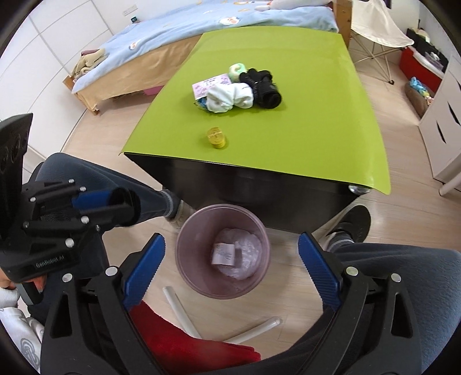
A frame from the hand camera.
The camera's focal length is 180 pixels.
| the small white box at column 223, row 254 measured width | 7 cm |
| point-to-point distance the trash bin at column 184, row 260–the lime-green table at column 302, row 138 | 35 cm |
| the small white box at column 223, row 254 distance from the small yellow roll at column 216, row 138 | 39 cm |
